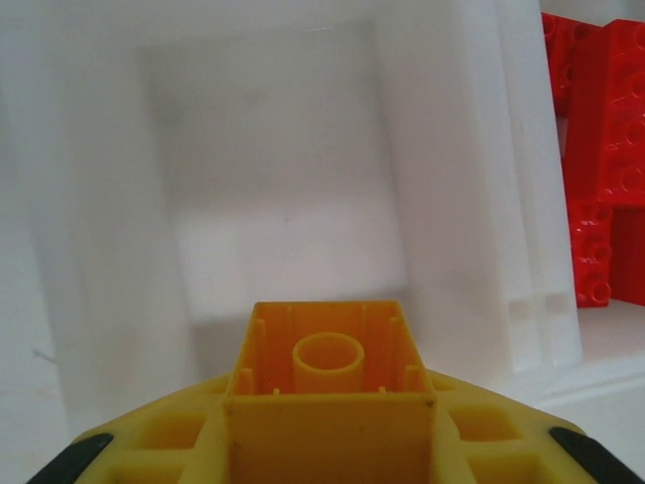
If arms enter from the left and right edges of the photo and the nearer arm always does the grasp, should the right arm take the block at (603, 163)?
A: no B: yes
Answer: B
A person facing toward the camera: which side of the studded yellow lego at (381, 405) is the block at (603, 163) on for them, right or left?
A: left B: right
Answer: A
If y coordinates were measured upward from the bottom edge of the photo, which of the studded yellow lego at (381, 405) or the block at (603, 163) would have the smaller y?
A: the block B: the studded yellow lego
Answer: B
If y grows downward from the top of the photo, does the block at (603, 163) have a smaller y than the studded yellow lego at (381, 405)?
A: no B: yes
Answer: B
